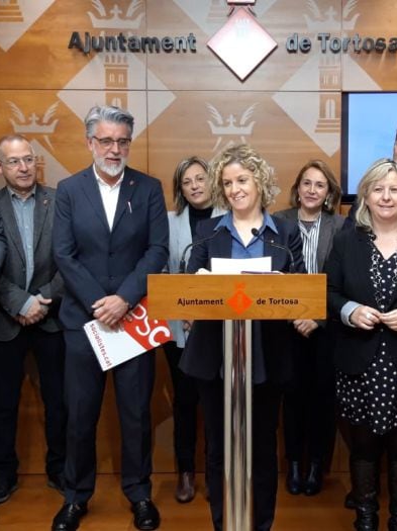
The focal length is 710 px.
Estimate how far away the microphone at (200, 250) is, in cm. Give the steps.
Edges: (202, 227), (194, 273)
Real size across the line of sight ≈ 18.6 cm
Size in the image = sqrt((202 - 194)^2 + (273 - 227)^2) = 47 px
Distance = focal length * real size / size in the image = 710 * 18.6 / 47 = 281.0 cm
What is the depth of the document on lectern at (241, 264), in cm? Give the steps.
Edges: (210, 267), (272, 265)
Real size across the line of sight ≈ 19.6 cm
Size in the image = sqrt((272 - 210)^2 + (267 - 265)^2) = 62 px
Distance = focal length * real size / size in the image = 710 * 19.6 / 62 = 224.5 cm
